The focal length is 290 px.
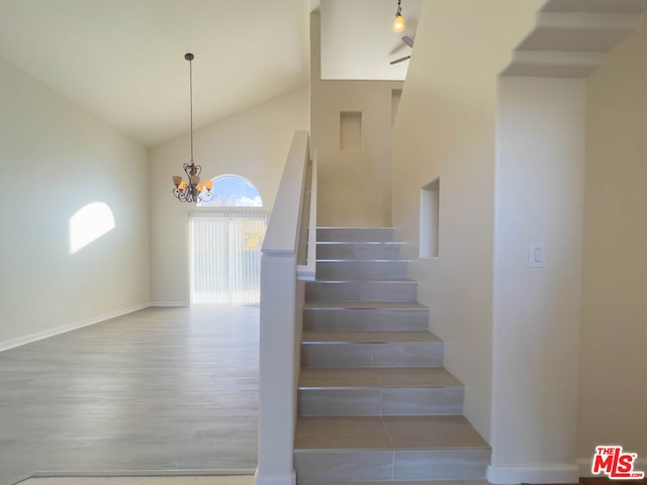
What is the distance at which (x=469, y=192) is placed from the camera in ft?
5.70

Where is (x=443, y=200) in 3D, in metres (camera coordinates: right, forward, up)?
(0.87, 2.11, 0.30)

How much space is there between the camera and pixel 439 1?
214 cm

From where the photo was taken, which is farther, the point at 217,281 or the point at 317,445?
the point at 217,281

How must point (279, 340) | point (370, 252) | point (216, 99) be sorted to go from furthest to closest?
point (216, 99), point (370, 252), point (279, 340)

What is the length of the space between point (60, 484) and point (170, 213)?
5.52 m

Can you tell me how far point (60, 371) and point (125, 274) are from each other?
9.83ft

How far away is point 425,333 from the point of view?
7.46 feet

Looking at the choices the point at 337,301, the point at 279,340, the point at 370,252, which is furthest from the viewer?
the point at 370,252

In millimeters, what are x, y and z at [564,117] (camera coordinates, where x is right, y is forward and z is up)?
(1235, 1491, 639)

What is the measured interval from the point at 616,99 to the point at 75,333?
619 cm

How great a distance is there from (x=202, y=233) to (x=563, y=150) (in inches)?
247

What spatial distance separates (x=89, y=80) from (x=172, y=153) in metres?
2.22

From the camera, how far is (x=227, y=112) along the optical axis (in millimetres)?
6258

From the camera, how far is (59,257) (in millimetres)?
4227

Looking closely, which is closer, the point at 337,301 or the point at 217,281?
the point at 337,301

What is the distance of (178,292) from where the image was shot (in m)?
6.30

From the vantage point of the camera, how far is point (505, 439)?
4.94ft

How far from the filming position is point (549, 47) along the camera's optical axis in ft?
4.40

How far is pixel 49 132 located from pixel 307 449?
5.24 meters

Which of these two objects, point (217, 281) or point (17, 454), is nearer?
point (17, 454)

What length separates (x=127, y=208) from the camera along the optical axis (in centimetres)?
570

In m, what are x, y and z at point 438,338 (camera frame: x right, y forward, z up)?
(0.84, 2.13, -0.71)
